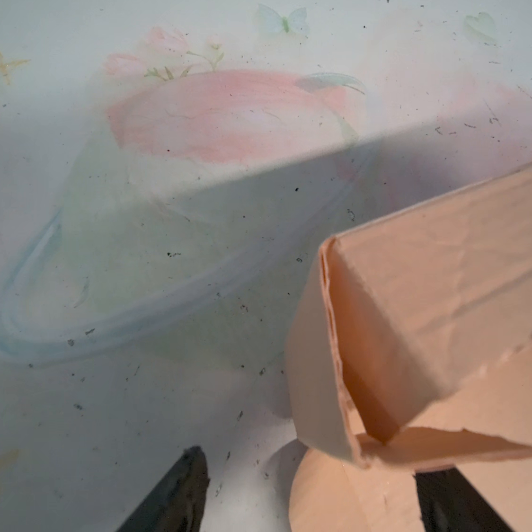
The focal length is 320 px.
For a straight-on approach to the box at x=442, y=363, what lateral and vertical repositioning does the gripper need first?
Right by 26 mm; up by 47 mm
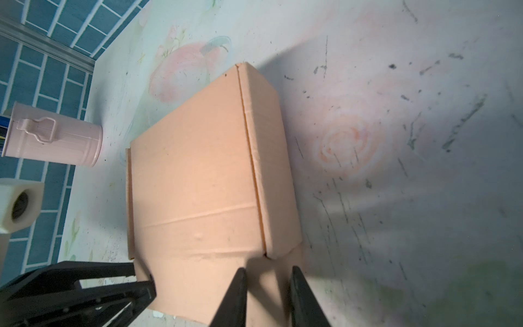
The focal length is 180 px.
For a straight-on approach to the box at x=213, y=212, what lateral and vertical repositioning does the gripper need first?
Left by 31 mm; up by 16 mm
